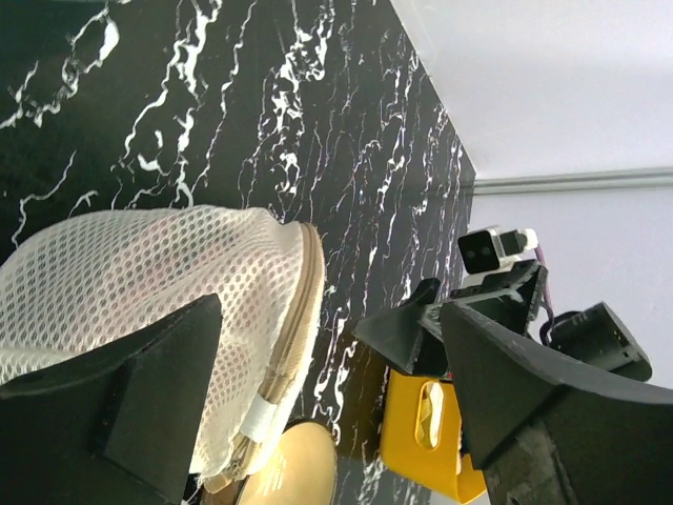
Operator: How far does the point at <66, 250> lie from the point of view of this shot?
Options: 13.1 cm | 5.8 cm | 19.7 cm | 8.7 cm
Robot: 19.7 cm
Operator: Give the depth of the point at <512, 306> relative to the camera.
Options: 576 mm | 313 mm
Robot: 313 mm
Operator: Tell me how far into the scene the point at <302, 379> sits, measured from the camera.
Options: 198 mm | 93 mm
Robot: 198 mm
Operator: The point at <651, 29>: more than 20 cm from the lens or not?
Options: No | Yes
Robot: Yes
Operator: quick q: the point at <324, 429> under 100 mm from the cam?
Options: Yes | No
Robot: No
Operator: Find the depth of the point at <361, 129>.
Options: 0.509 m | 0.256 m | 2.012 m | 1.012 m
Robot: 0.509 m
